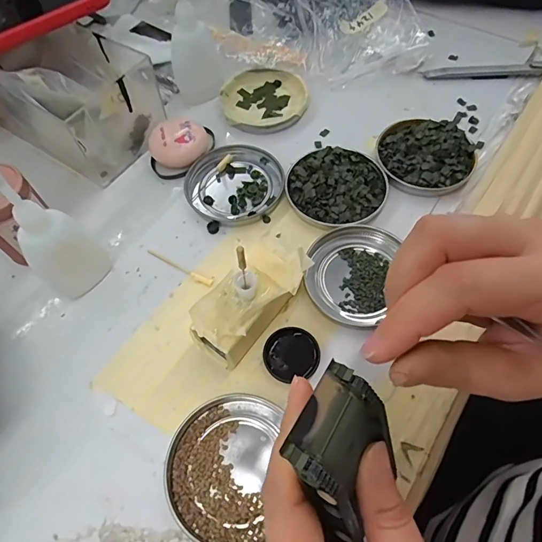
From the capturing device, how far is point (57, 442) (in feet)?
0.835

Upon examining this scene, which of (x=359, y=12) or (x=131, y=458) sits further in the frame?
(x=359, y=12)

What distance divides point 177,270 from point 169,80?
0.697 feet

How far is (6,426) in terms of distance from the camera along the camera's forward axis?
0.851ft

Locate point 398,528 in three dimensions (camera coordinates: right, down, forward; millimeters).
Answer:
(50, 100, 161)

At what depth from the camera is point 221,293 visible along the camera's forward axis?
25.9 cm

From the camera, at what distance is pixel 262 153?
35.3cm

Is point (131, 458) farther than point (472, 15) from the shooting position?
No

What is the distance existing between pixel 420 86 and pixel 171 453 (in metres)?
0.380

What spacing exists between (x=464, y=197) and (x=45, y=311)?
0.327 metres

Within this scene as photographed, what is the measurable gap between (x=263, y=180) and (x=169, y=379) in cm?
17.5

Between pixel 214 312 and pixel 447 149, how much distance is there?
0.229 m

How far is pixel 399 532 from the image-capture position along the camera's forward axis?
0.161 meters

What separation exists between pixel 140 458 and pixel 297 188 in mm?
218

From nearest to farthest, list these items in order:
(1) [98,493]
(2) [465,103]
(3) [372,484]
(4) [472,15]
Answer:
(3) [372,484], (1) [98,493], (2) [465,103], (4) [472,15]

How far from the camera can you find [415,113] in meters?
0.379

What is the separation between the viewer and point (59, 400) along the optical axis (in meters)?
0.266

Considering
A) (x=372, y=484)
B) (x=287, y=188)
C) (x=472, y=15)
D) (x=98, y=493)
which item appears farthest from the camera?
(x=472, y=15)

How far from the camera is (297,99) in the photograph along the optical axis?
1.276ft

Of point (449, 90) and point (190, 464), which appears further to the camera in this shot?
point (449, 90)

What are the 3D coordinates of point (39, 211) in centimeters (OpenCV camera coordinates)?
(-13.8, -3.5, 24.7)

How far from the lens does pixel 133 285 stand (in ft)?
0.999

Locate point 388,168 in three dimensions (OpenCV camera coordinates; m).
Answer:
(0.096, -0.084, 0.337)
